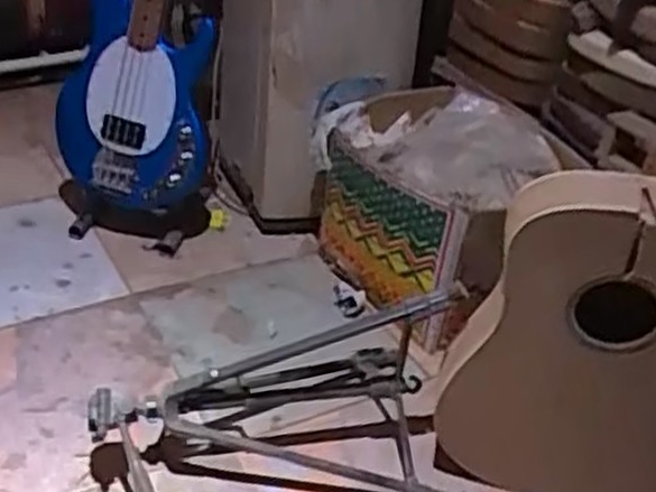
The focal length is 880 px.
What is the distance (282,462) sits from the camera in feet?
4.296

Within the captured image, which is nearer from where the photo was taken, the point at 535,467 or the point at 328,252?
the point at 535,467

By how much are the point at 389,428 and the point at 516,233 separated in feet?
1.440

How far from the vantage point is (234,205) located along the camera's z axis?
6.124ft

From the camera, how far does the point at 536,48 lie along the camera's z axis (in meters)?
1.745

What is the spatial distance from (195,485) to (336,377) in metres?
0.305

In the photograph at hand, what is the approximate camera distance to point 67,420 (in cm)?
134.1

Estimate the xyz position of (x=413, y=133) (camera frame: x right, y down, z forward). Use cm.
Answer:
(15.3, -20.5, 162.9)

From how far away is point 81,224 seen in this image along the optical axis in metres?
1.751

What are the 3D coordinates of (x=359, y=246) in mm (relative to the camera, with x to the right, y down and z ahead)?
(55, 0, 1617)

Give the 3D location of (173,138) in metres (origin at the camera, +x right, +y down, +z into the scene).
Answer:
(-0.293, -0.203, 1.632)

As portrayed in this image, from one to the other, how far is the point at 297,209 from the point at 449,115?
345 mm

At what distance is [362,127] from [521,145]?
28.7cm

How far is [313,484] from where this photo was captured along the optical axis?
1.302 m

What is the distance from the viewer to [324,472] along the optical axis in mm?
1306

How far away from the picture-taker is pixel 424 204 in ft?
4.748

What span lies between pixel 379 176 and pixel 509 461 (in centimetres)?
52.5

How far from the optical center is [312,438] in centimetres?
139.9

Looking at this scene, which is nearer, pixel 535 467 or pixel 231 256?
pixel 535 467

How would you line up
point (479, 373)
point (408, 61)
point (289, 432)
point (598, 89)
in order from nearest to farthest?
point (479, 373), point (289, 432), point (598, 89), point (408, 61)

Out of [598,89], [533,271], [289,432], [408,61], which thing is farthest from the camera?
[408,61]

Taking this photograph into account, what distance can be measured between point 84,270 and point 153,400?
1.662ft

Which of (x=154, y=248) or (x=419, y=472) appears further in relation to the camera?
(x=154, y=248)
